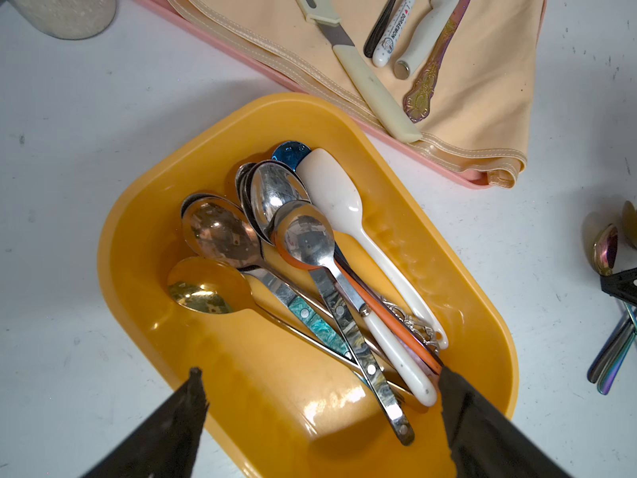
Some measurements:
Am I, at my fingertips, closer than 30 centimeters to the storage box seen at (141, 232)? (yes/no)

yes

